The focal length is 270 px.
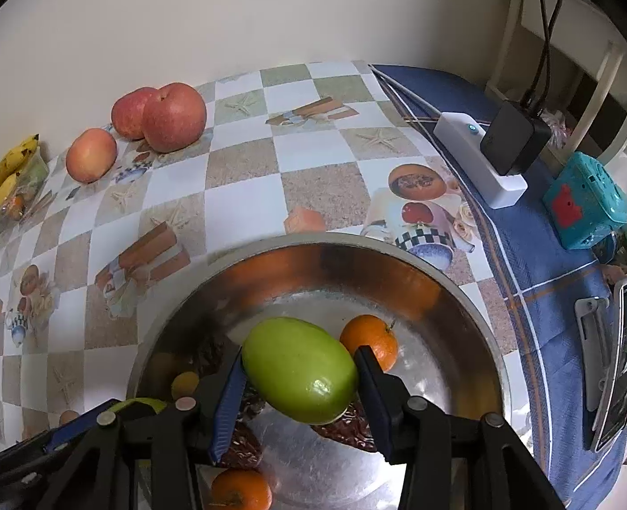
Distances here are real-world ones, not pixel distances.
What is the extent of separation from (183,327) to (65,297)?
17.1 cm

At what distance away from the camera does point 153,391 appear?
13.5 centimetres

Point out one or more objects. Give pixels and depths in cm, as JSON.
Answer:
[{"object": "oranges", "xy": [369, 335], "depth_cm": 14.2}, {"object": "larger oval green fruit", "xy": [299, 368], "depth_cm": 9.2}, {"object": "steel bowl", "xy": [441, 312], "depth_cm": 15.9}]

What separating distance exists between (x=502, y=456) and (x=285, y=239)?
0.157m

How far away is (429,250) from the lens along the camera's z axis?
199 millimetres

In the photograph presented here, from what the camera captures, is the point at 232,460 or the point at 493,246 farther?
the point at 493,246

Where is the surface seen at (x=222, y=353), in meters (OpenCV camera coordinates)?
(-0.055, 0.059, 0.150)

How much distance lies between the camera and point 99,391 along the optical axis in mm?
151

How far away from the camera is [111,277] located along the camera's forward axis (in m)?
0.195

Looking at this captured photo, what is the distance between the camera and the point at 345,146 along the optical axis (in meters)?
0.242

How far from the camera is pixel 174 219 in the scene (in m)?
0.214

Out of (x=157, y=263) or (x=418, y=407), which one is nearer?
(x=418, y=407)

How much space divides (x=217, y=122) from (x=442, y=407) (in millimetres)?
366

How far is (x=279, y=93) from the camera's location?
0.312 meters

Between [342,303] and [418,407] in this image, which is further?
[342,303]

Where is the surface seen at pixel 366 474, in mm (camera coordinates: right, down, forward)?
(37, 138, 130)

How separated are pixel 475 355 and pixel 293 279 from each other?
0.428 feet

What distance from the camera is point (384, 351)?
0.138 metres
